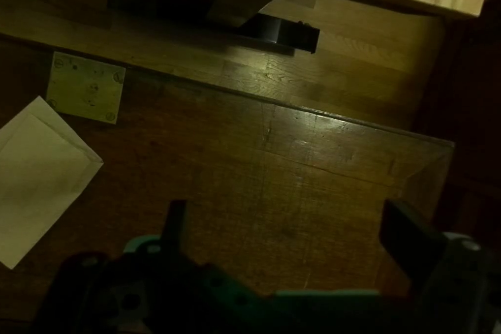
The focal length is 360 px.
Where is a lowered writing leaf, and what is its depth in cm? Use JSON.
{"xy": [316, 208], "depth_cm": 49.4}
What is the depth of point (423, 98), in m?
1.276
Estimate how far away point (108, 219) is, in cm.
44.9
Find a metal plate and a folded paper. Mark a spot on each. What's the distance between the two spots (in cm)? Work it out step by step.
Metal plate: at (86, 87), depth ≈ 41.8 cm
Folded paper: at (25, 184), depth ≈ 42.2 cm
Gap across the image ≈ 13.4 cm
Depth gap = 42.2 − 41.8 = 0.4 cm
Distance = √(gap across the image² + depth gap²) = √(13.4² + 0.4²) = 13.4 cm
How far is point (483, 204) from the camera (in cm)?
95.4
